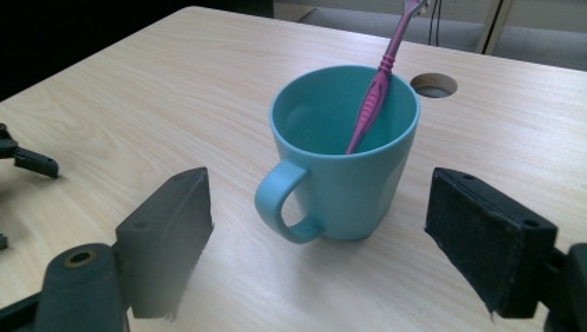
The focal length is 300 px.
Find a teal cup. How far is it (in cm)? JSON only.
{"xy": [344, 184], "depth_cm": 16.5}
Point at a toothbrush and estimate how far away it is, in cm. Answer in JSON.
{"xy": [374, 98], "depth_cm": 19.1}
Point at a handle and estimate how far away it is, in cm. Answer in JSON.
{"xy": [285, 176], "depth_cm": 15.7}
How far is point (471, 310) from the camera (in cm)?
18.4
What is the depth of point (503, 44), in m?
1.38
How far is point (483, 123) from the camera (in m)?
0.29
